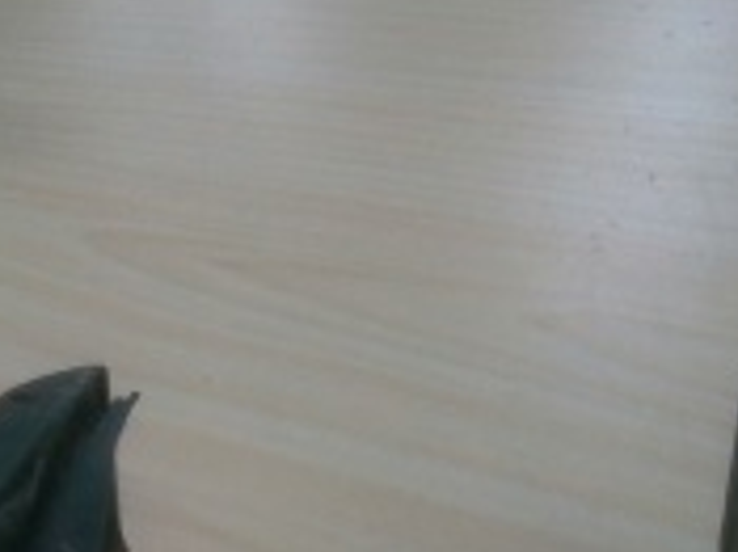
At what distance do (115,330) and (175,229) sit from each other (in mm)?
49

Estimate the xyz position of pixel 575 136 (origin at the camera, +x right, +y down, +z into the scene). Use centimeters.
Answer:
(6.8, -4.5, 30.8)

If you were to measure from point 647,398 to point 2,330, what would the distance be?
17.6 centimetres

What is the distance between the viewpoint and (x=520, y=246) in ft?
0.865

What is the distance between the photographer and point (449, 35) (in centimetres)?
38.0

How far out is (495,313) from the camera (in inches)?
9.53

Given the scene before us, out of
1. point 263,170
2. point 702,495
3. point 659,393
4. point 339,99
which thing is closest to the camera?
point 702,495

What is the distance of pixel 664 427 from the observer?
8.10 inches

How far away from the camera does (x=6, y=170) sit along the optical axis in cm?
33.2

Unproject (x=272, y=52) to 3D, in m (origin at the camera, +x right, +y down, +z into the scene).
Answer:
(-0.040, -0.091, 0.387)

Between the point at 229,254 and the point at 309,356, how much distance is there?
55 millimetres

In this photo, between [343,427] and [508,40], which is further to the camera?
[508,40]

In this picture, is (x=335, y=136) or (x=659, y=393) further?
(x=335, y=136)

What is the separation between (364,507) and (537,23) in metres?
0.247

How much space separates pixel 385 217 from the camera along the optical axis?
28.2 centimetres

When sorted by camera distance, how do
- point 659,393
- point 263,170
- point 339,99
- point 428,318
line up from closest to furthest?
point 659,393 → point 428,318 → point 263,170 → point 339,99

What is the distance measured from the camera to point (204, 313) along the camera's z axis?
10.03 inches

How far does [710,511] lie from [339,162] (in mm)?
172

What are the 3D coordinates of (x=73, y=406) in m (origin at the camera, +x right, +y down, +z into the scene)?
(-0.028, 0.012, 0.086)

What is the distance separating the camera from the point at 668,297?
0.790ft

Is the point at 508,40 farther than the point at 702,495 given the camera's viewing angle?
Yes

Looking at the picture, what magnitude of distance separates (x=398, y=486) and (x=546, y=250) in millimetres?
92

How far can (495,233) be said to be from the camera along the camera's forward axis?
0.270m
